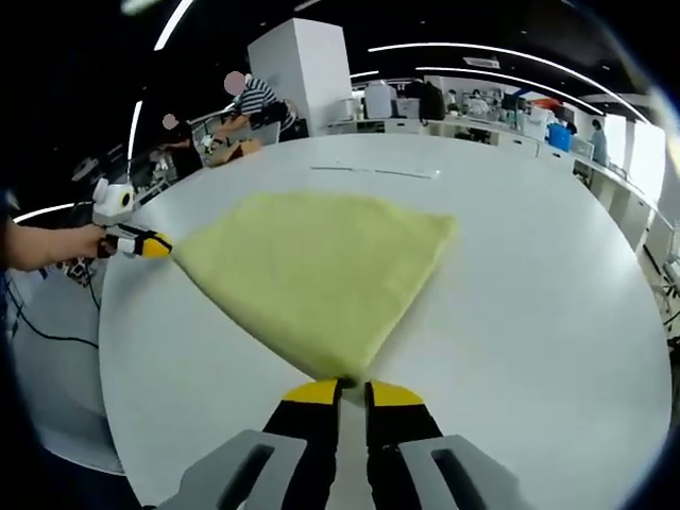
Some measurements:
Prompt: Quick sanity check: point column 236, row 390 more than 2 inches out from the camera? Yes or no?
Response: yes

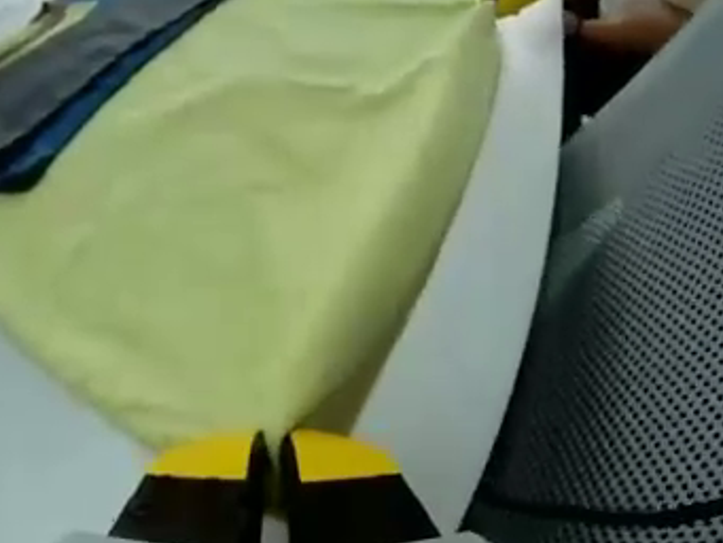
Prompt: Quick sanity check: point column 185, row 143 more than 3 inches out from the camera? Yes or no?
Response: yes

